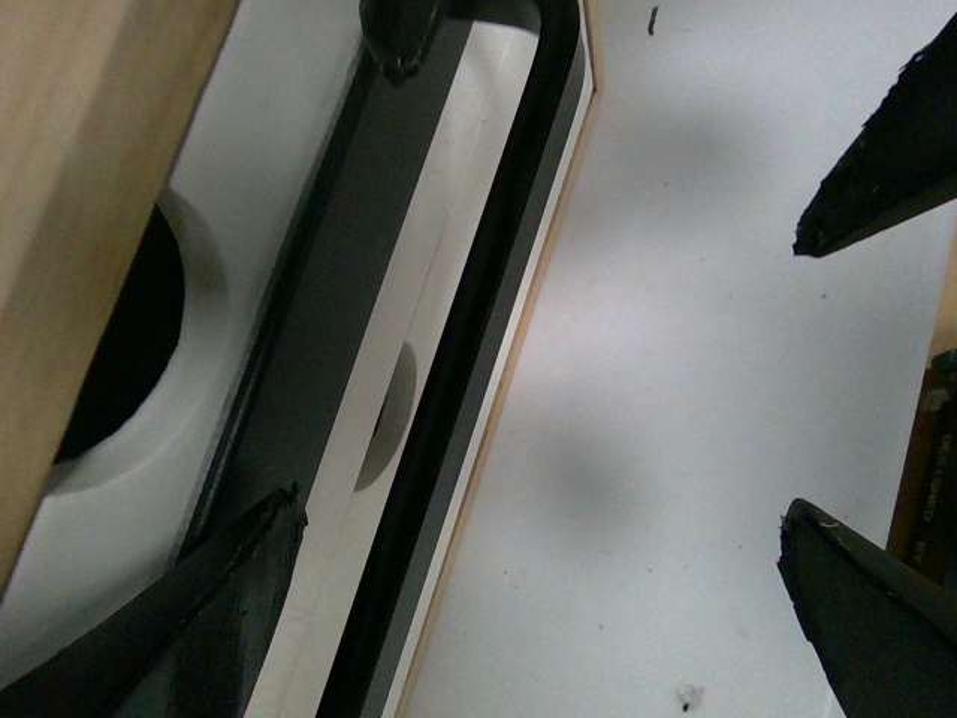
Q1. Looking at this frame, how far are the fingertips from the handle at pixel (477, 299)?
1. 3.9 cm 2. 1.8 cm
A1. 1

